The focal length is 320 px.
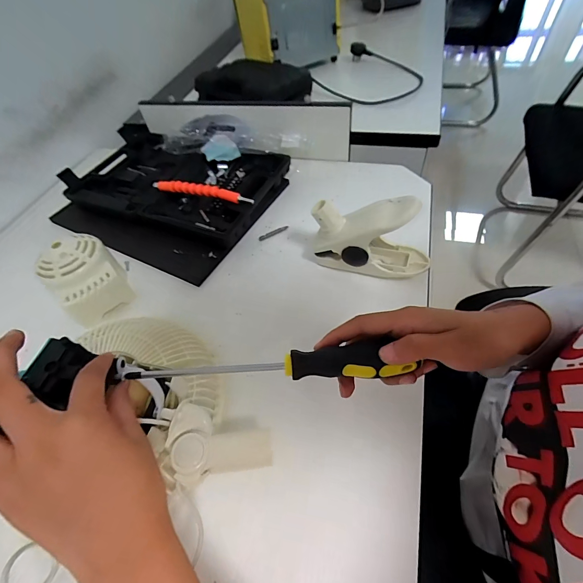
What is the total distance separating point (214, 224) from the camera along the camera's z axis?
462 millimetres

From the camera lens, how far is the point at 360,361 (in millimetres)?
240

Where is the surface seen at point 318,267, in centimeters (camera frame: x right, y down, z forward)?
(3.6, -3.3, 43.3)

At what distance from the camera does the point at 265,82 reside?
66.0 centimetres

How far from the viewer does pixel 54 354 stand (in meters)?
0.23

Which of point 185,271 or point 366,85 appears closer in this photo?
point 185,271

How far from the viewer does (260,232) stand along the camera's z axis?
0.48 m

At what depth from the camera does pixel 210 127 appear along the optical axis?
542 millimetres

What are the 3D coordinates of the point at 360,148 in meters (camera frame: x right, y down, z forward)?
(0.136, -0.284, 0.634)

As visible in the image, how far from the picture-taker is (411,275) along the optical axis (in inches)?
15.28

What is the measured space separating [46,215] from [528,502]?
2.365 ft

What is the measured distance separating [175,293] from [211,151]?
0.28 metres

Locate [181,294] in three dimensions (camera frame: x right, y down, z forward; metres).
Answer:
(-0.149, 0.004, 0.432)

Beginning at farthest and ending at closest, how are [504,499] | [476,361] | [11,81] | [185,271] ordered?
1. [11,81]
2. [185,271]
3. [504,499]
4. [476,361]

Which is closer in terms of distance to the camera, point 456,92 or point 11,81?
point 11,81

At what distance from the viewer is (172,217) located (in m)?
0.48

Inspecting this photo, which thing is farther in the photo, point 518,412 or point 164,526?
point 518,412

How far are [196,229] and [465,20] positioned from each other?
2.03 m

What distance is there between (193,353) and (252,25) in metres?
0.84

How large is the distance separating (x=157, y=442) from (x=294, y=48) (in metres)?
0.84

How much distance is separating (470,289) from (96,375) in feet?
4.70

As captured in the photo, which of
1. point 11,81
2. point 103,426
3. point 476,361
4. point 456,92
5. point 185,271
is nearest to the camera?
point 103,426

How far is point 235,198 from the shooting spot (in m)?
0.47
